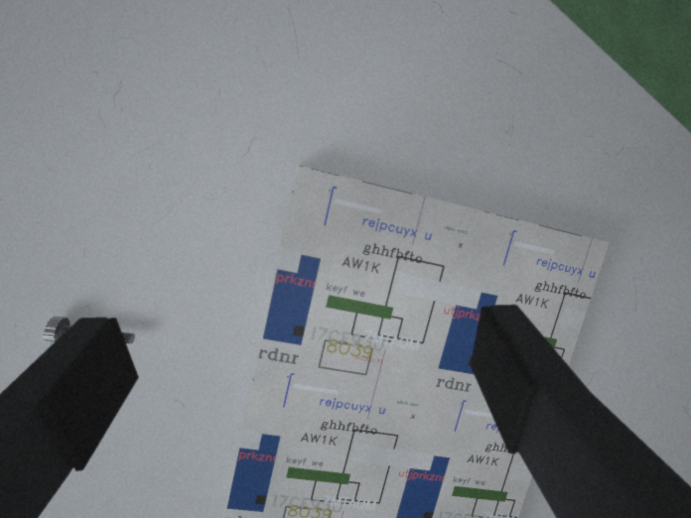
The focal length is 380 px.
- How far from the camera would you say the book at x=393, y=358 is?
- 14.7 centimeters
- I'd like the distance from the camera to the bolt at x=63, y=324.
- 13.4 centimeters
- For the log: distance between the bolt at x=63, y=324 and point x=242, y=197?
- 7.7 centimeters
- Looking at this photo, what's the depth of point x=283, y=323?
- 13.9 centimeters
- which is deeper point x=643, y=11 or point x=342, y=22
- point x=643, y=11
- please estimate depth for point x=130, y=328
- 14.1 centimeters
